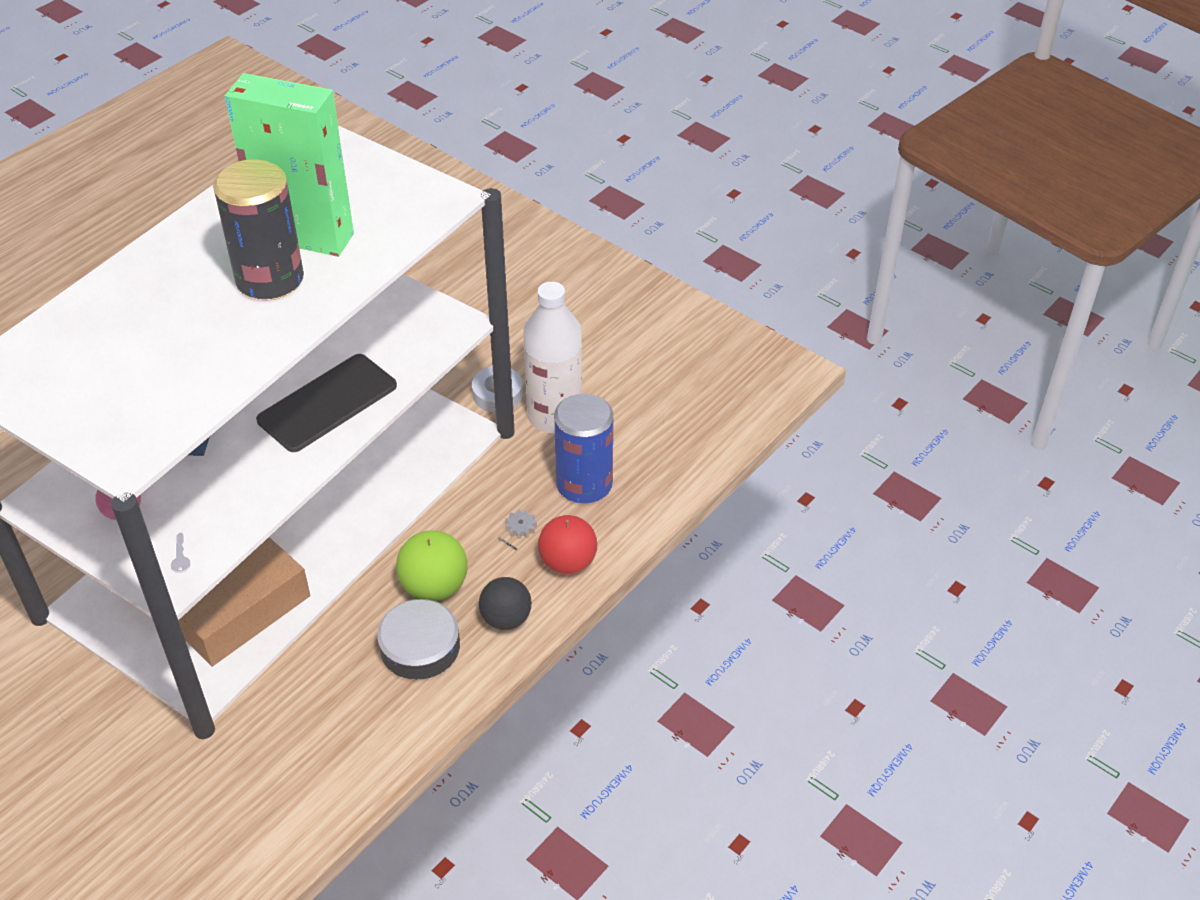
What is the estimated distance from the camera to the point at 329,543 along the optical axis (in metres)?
1.699

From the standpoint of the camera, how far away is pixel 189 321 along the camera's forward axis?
1.428 meters

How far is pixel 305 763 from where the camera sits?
1.517 m

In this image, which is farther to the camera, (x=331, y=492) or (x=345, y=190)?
(x=331, y=492)

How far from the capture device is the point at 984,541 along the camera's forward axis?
2.575m

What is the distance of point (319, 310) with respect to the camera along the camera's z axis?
1.439 metres

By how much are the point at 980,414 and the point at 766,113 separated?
3.255ft

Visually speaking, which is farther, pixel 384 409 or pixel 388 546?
pixel 388 546

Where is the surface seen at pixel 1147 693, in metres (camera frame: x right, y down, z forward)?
(0.857, 0.381, 2.369)

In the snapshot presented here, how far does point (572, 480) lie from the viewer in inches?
67.57

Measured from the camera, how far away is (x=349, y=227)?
1.499m

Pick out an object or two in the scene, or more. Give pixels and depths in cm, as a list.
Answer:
- ball (505, 603): 158.8 cm
- bottle (551, 356): 172.8 cm

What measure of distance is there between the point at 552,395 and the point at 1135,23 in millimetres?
2516

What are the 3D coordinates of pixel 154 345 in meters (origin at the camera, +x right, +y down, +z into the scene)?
(-0.414, -0.097, 1.406)

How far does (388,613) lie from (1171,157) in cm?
165.5

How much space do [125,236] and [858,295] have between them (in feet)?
4.873

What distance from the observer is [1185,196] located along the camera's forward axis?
2474 mm

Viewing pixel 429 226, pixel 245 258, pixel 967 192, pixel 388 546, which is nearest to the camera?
pixel 245 258
